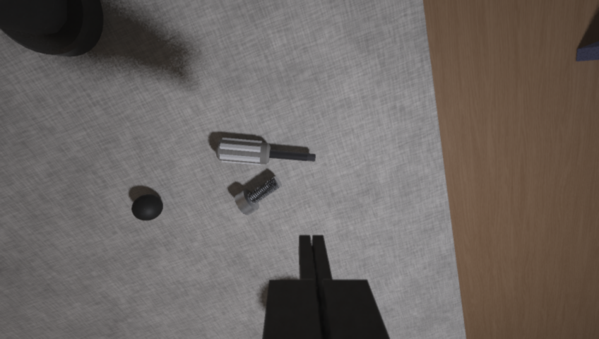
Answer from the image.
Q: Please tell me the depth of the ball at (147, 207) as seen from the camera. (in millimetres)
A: 264 millimetres
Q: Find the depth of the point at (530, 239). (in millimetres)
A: 1273 millimetres
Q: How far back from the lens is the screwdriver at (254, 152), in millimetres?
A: 252 millimetres
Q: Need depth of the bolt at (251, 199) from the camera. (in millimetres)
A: 277 millimetres
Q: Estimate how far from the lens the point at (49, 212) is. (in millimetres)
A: 289 millimetres
